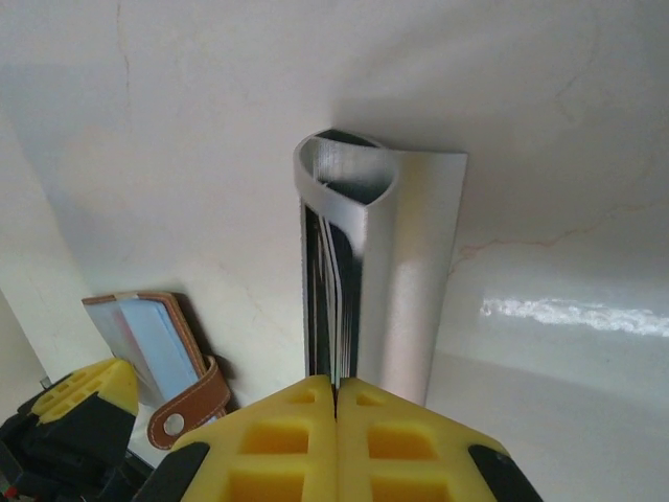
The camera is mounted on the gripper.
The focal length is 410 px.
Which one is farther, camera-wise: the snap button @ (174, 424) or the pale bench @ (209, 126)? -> Probably the snap button.
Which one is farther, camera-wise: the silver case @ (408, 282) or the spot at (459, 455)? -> Probably the silver case @ (408, 282).
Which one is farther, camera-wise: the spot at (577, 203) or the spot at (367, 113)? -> Probably the spot at (367, 113).
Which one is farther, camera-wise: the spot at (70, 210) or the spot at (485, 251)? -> Probably the spot at (70, 210).
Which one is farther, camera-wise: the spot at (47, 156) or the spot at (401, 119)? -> Probably the spot at (47, 156).
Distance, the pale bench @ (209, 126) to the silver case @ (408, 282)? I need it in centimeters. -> Around 9.8cm, point to point.
